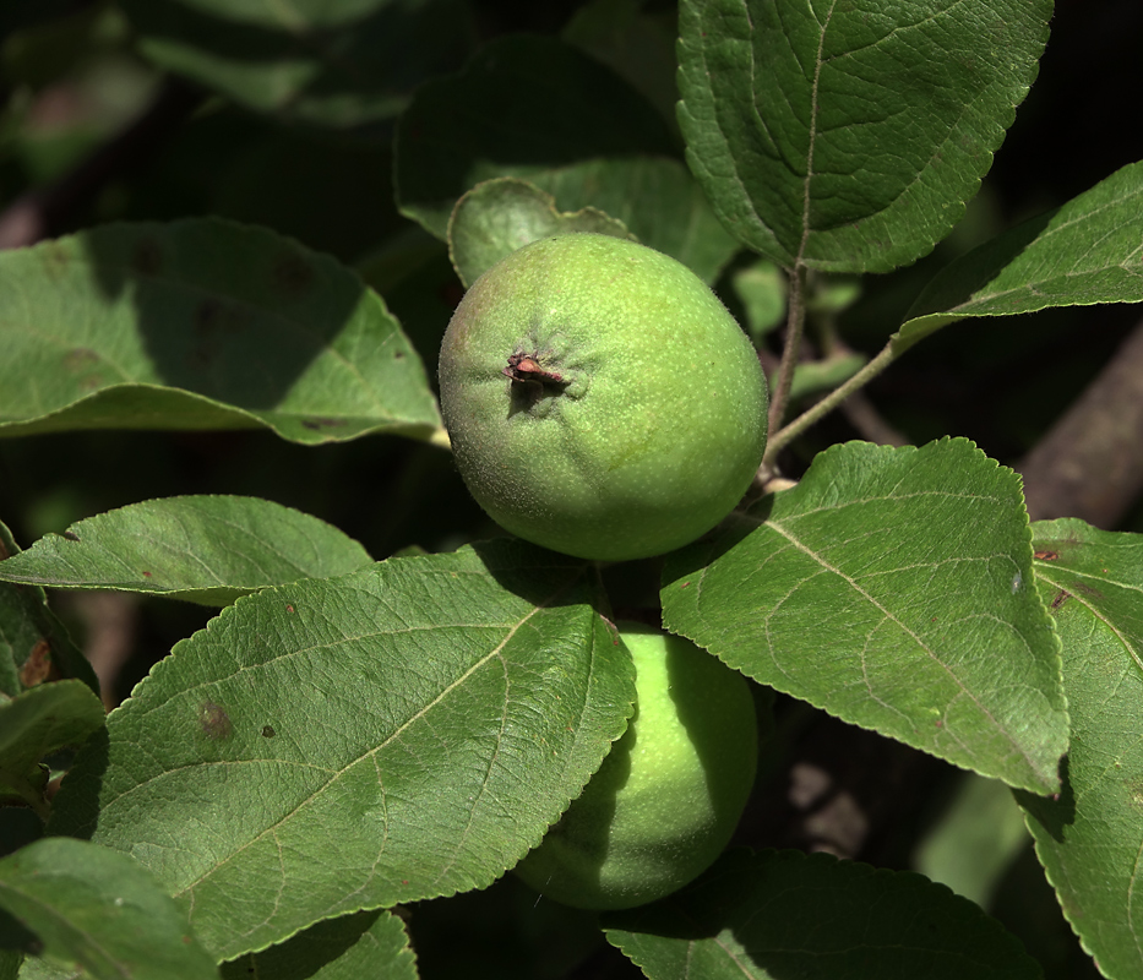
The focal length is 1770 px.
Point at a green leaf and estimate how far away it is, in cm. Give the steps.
Location: (358, 742)
Edge pixels: (54, 831), (613, 644)
Apparent size = sqrt((613 - 54)^2 + (831 - 644)^2) = 589 px
Actual size: about 7.6 cm
Distance = focal length * actual size / apparent size = 1770 * 7.6 / 589 = 22.8 cm
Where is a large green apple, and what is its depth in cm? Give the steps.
Location: (602, 398)
Edge pixels: (477, 281), (724, 516)
Apparent size = sqrt((724 - 477)^2 + (516 - 281)^2) = 341 px
Actual size: about 4.3 cm
Distance = focal length * actual size / apparent size = 1770 * 4.3 / 341 = 22.3 cm
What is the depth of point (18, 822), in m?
0.243
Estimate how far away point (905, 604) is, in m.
0.219
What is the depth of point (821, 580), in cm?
22.8
